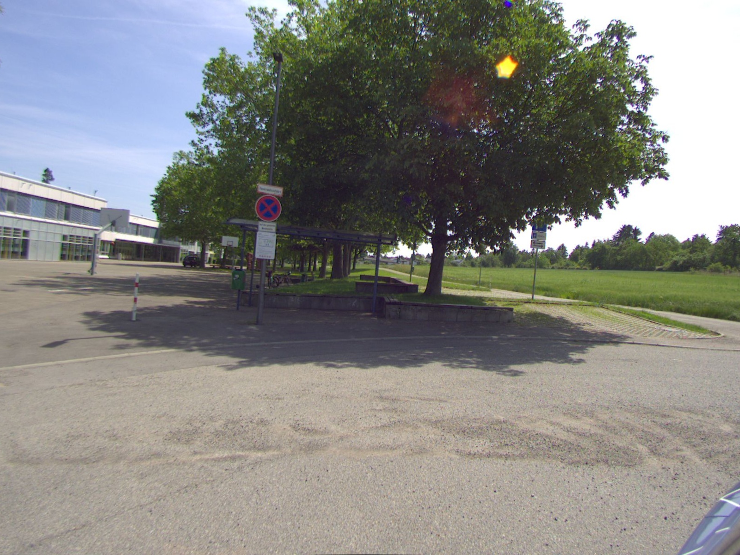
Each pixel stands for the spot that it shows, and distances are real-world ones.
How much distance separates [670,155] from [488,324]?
274 inches

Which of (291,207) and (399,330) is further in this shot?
(291,207)

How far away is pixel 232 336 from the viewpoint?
924 centimetres

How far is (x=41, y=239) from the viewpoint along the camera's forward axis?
43.4 metres

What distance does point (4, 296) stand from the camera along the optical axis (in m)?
12.7

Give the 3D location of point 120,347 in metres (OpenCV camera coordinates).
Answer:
(-4.20, 1.14, 7.72)

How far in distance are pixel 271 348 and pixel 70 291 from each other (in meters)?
11.3

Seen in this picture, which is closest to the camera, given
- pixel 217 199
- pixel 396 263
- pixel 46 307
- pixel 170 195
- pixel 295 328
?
pixel 295 328

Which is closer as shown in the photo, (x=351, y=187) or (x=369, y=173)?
(x=369, y=173)

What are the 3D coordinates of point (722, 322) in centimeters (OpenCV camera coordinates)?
(1187, 144, 1560)

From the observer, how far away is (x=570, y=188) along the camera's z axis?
11.9 meters

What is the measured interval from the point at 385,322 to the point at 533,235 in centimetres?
927

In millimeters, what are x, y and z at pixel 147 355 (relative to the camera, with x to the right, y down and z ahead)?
(-3574, 1206, 7347)

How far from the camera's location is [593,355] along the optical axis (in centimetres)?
858

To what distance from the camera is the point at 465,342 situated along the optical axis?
9.71m

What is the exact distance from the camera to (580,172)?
34.5 ft

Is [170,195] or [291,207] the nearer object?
[291,207]

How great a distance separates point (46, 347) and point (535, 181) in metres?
10.6

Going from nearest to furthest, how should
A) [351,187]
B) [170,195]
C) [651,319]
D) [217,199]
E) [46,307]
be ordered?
1. [46,307]
2. [351,187]
3. [651,319]
4. [217,199]
5. [170,195]

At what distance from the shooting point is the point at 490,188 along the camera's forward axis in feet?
35.8

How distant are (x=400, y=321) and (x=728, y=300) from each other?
49.9 ft

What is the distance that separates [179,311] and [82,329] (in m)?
3.41

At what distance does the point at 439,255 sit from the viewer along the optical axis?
51.3 ft
